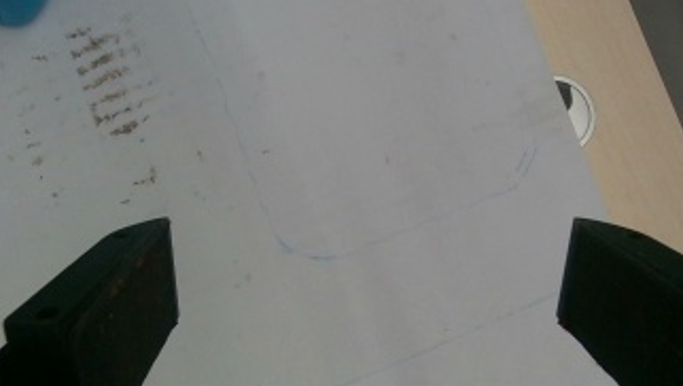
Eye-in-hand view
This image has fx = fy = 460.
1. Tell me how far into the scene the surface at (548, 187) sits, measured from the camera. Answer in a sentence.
The distance between the lens and the surface at (548, 187) is 302 millimetres.
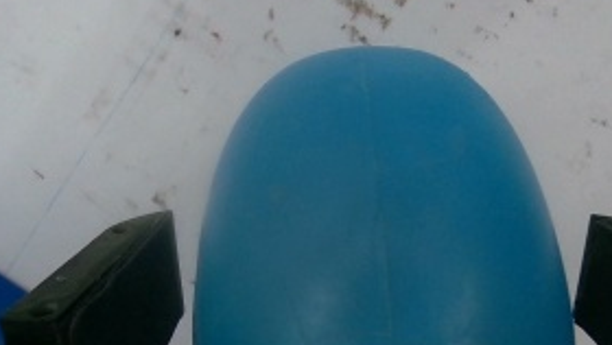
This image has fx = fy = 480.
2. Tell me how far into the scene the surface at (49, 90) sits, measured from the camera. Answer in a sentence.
The distance between the lens and the surface at (49, 90) is 224 millimetres.
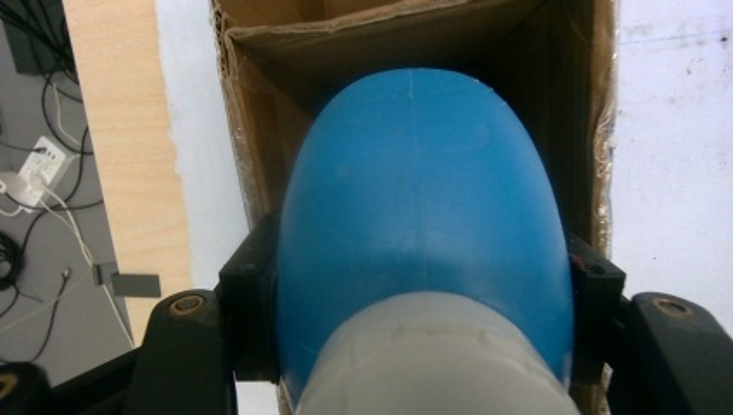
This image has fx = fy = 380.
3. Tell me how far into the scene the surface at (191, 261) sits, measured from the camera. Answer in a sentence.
The distance between the lens and the surface at (191, 261) is 314 millimetres.
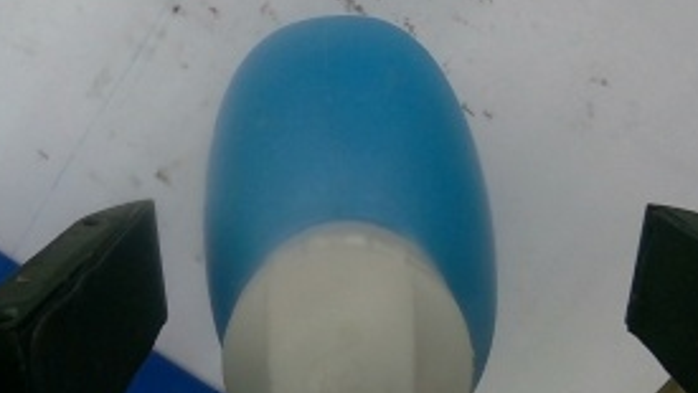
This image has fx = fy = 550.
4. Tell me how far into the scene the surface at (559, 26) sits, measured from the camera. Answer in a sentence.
The distance between the lens and the surface at (559, 26) is 242 millimetres.
